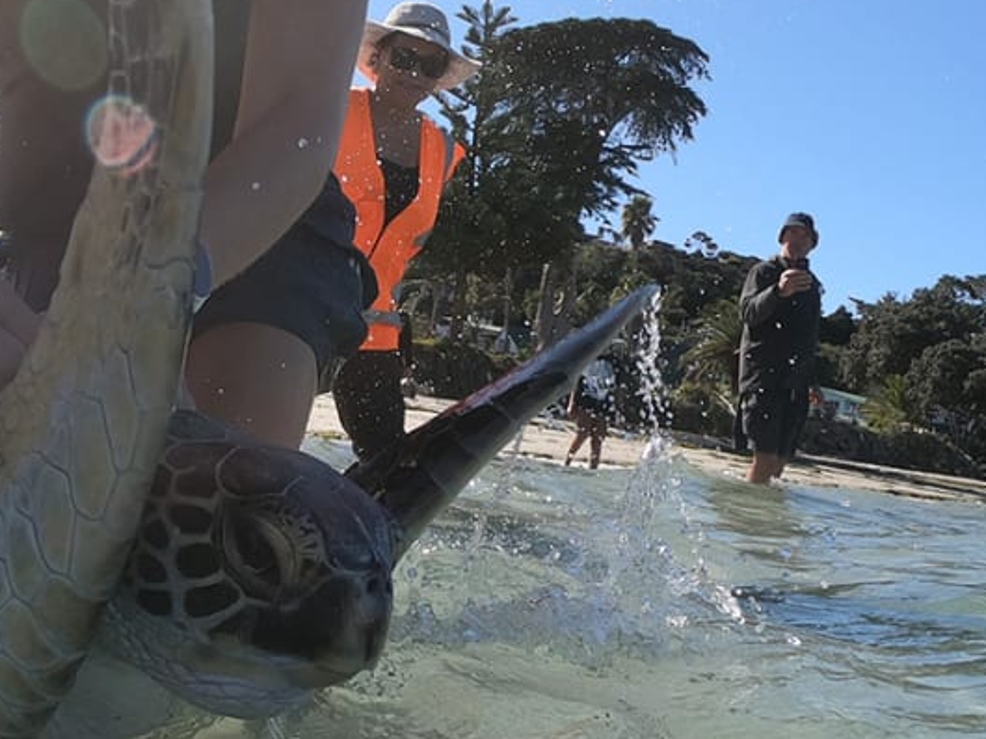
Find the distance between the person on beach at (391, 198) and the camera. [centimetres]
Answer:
444.7
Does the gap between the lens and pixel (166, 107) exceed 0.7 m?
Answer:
Yes
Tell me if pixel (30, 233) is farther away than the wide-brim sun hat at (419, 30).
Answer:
No
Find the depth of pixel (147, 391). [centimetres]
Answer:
128.1
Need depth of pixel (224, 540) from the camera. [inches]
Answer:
56.4
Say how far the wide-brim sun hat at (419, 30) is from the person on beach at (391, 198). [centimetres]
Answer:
47.7
